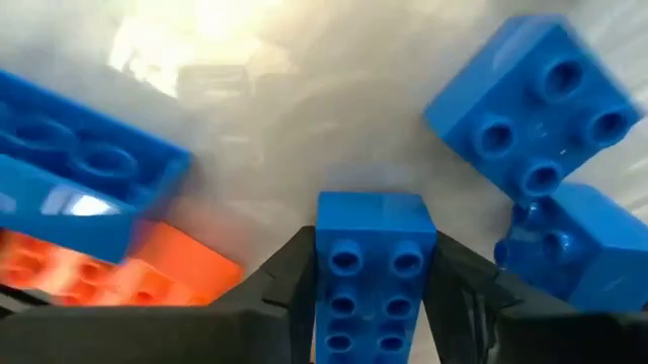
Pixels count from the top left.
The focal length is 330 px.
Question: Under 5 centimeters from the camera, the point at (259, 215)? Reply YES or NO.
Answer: NO.

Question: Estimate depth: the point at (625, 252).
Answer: 7.0 centimeters.

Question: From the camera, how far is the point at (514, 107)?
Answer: 7.0 centimeters.

